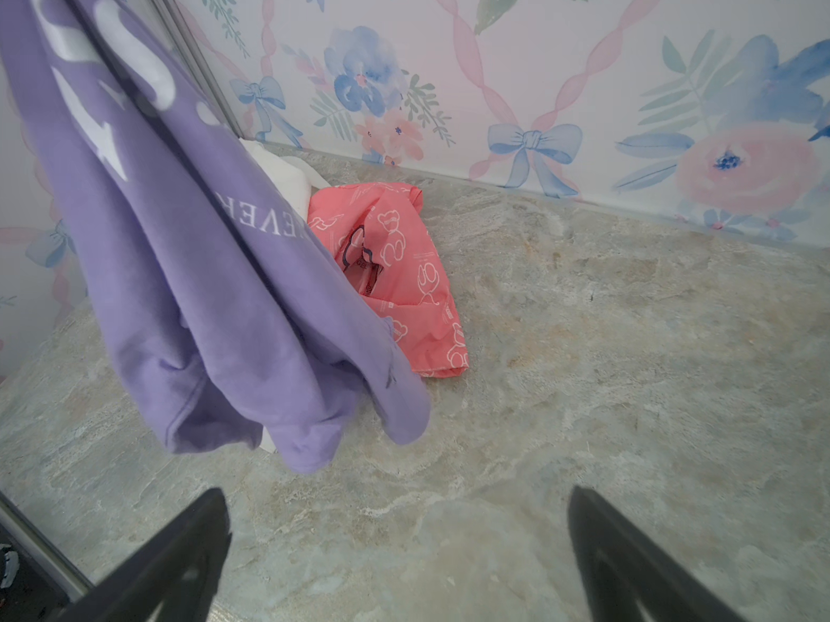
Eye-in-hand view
- end effector to the coral-pink cloth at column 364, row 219 axial: 40.2 centimetres
